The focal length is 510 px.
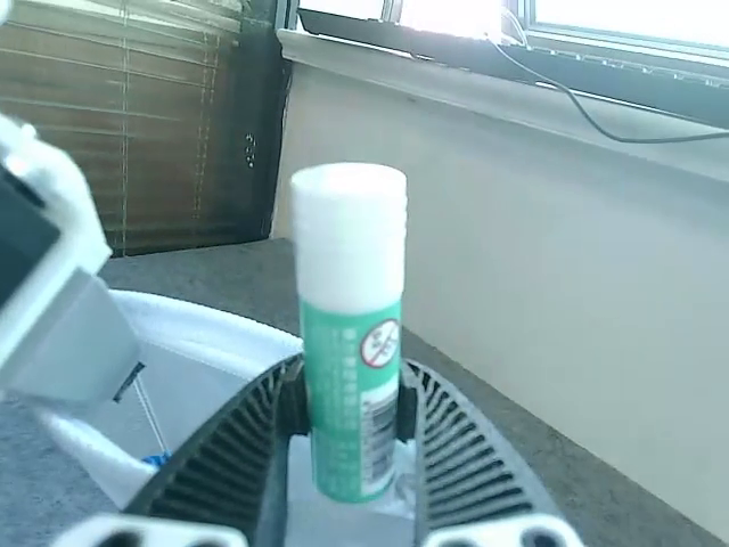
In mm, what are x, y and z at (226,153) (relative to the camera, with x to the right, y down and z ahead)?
(-212, -168, 718)

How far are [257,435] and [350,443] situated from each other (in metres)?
0.028

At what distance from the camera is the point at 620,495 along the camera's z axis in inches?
17.99

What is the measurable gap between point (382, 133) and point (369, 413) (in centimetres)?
56.8

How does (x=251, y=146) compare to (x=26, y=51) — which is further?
(x=251, y=146)

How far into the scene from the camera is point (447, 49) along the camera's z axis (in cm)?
53.4

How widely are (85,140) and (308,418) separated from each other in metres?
0.610

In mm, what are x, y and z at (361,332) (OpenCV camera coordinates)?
(-4, 12, 109)

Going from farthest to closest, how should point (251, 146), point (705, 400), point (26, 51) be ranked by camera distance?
point (251, 146), point (26, 51), point (705, 400)

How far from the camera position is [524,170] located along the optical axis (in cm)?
52.7

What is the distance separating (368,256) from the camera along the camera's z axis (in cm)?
10.1

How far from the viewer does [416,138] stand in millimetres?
611

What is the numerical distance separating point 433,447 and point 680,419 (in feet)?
1.531

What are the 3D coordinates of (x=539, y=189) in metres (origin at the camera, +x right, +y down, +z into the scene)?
(0.163, -0.085, 0.520)

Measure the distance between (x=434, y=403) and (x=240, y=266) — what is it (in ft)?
1.949

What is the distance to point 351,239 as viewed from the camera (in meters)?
0.098

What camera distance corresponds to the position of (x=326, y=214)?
0.097 meters

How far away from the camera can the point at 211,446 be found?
94 millimetres

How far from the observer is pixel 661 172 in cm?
44.4

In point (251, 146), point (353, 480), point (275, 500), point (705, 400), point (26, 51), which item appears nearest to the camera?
point (275, 500)

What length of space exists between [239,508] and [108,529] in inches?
0.73

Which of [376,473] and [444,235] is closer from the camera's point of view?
[376,473]

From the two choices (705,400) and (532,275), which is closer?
(705,400)
